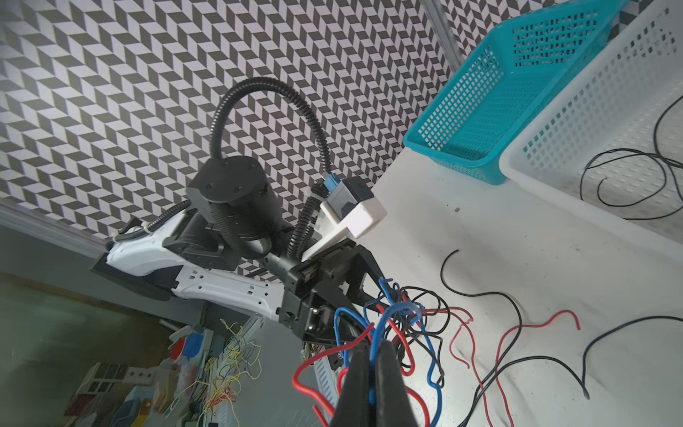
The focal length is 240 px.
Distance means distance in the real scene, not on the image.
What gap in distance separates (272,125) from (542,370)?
2.364 feet

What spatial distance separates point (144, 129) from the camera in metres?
0.551

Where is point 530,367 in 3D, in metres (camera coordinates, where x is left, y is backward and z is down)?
(-0.220, -0.303, 0.176)

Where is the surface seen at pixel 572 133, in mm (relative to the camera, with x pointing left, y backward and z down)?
(-329, -364, -127)

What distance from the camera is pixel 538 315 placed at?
328mm

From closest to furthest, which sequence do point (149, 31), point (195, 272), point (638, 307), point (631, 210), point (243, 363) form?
point (638, 307) < point (631, 210) < point (195, 272) < point (149, 31) < point (243, 363)

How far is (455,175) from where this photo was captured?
575mm

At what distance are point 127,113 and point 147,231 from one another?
0.370 meters

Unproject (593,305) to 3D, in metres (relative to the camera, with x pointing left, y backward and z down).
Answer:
(-0.293, -0.295, 0.098)

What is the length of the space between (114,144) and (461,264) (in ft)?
2.607

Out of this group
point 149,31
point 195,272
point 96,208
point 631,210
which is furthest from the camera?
point 96,208

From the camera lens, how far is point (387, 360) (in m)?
0.076

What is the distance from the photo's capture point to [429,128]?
2.023 feet

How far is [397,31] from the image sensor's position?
672 millimetres

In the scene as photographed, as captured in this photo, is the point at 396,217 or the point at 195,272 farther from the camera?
the point at 396,217

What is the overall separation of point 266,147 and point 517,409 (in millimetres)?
719

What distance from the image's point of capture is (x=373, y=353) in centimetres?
8.1

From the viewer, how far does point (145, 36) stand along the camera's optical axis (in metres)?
0.487

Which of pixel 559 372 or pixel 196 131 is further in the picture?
pixel 196 131

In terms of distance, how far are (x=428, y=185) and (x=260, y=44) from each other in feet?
1.707

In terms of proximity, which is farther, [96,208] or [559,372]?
[96,208]

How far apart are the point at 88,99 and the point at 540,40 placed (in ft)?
3.145

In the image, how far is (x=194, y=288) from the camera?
1.351ft
